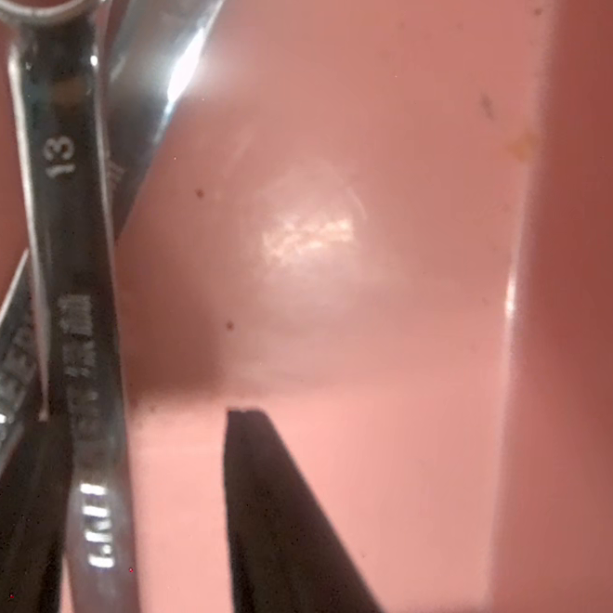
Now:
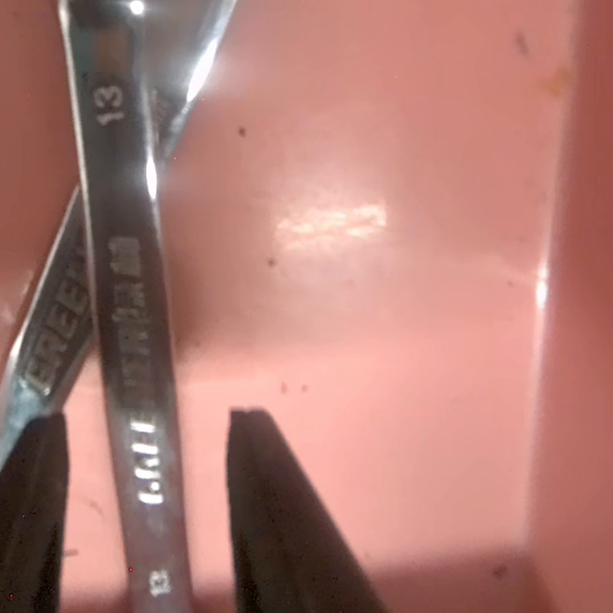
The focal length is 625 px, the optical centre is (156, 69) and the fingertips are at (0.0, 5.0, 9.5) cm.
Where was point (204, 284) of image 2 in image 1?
[159, 346]
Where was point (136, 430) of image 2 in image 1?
[87, 492]
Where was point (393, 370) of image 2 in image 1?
[354, 435]
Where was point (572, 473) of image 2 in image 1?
[535, 540]
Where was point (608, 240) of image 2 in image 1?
[573, 310]
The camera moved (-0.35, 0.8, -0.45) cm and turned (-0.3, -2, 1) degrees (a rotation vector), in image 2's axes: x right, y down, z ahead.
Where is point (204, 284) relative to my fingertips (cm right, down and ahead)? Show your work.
Same point in image 1: (159, 346)
Lens distortion: small
Corrected for the turn = (159, 346) rotated by (0.3, 2, -1) degrees = (186, 342)
Shift in y = 342 − 284 = 58 px
Pixels from centre = 342 − 69 = 273 px
Depth = (focal length × move down − pixels from centre × move ahead) / shift = (625 × 0.8 − 273 × (-0.45)) / 58 = (500 − (-122.85)) / 58 = 622.85 / 58 = 10.7 cm
Right of the camera ≈ 0.8 cm
Down from the camera ≈ 3.4 cm
Offset = (right, down, depth) − fingertips = (0.8, 3.4, 10.7) − (0.0, 5.0, 9.5) = (0.8, -1.6, 1.2) cm
Between the fingers? no
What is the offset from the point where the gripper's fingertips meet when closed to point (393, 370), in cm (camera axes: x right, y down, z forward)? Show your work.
Same point in image 1: (354, 435)
Lens distortion: small
Corrected for the turn = (354, 435) rotated by (0.3, 2, -1) degrees = (384, 431)
Shift in y = 431 − 370 = 61 px
Pixels from centre = 431 − 69 = 362 px
Depth = (focal length × move down − pixels from centre × move ahead) / shift = (625 × 0.8 − 362 × (-0.45)) / 61 = (500 − (-162.9)) / 61 = 662.9 / 61 = 10.9 cm
Right of the camera ≈ 4.1 cm
Down from the camera ≈ 4.9 cm
Offset = (right, down, depth) − fingertips = (4.1, 4.9, 10.9) − (0.0, 5.0, 9.5) = (4.1, -0.1, 1.4) cm
Between the fingers? maybe
